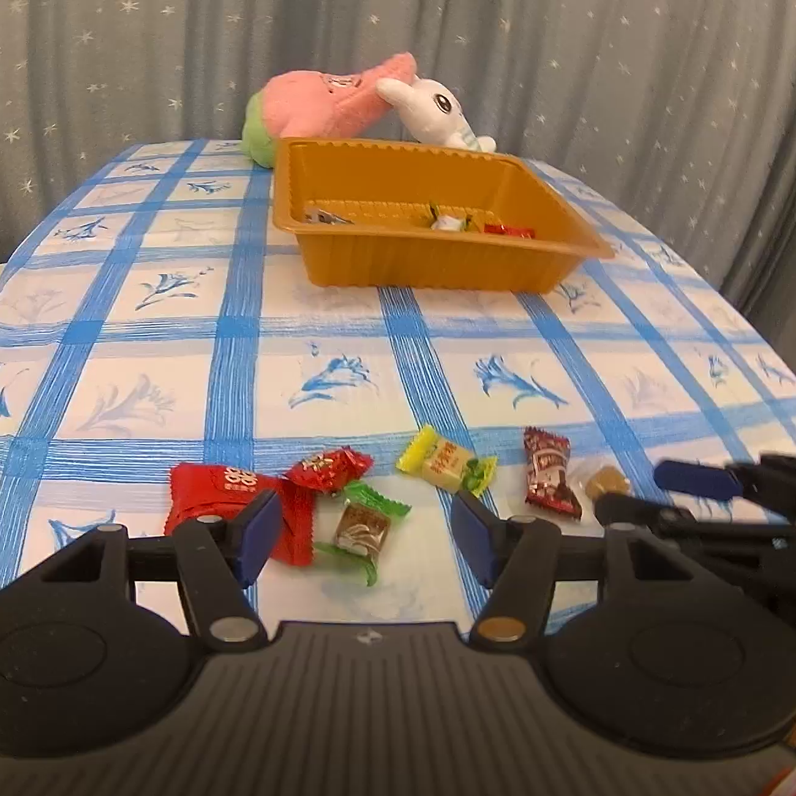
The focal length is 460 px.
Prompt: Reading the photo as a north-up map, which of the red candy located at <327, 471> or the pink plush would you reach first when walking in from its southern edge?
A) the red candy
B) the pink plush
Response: A)

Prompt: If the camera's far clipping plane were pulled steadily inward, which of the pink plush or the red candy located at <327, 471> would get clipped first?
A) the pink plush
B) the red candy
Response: A)

